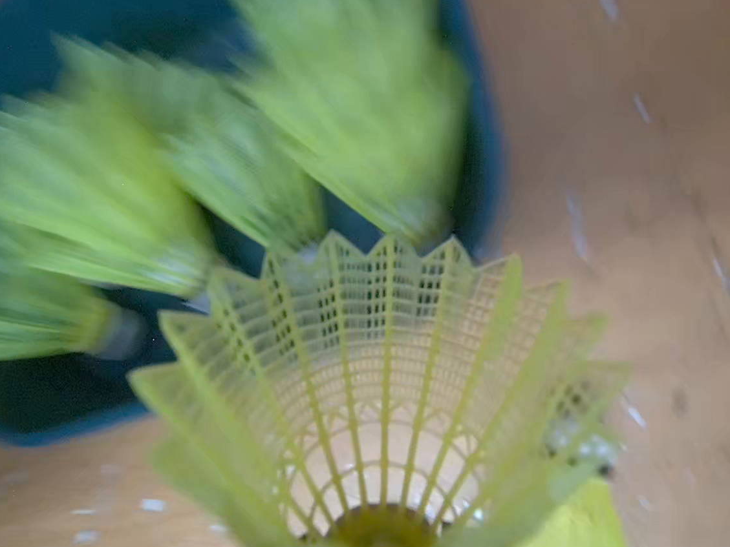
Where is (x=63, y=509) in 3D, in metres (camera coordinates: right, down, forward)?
(-0.178, 0.130, 0.244)

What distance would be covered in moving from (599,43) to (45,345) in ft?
0.89

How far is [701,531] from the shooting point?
0.18 metres

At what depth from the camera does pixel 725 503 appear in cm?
18.0

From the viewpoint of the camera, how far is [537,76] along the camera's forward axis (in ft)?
0.66

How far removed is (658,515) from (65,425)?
25.4cm

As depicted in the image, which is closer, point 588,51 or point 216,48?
point 588,51

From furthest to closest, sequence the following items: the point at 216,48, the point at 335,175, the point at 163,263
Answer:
the point at 216,48, the point at 163,263, the point at 335,175

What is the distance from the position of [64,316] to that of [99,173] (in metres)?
0.07

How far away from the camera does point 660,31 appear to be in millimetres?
192

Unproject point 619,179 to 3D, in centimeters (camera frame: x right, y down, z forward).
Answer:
(11.1, -3.7, 19.3)

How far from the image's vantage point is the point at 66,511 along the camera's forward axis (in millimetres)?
244

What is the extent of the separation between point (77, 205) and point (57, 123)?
3.1cm

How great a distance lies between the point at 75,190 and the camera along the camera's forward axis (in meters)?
0.17

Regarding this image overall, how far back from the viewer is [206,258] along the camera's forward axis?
197 mm

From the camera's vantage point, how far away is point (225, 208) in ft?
0.60

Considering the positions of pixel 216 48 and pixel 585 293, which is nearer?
pixel 585 293

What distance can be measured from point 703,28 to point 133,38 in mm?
251

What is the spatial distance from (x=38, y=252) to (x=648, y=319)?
25.3cm

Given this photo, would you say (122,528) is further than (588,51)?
Yes

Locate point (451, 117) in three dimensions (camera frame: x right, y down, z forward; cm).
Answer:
(2.8, -4.7, 14.7)

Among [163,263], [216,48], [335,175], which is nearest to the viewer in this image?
[335,175]

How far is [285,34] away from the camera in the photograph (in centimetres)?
16.1
